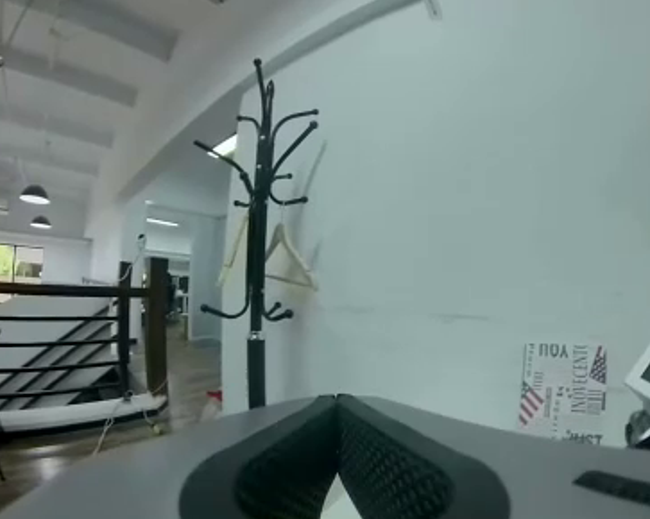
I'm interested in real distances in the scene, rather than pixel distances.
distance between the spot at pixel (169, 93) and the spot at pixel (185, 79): 0.388m
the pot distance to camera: no pot visible
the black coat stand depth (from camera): 0.724m
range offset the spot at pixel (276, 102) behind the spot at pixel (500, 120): 0.562m
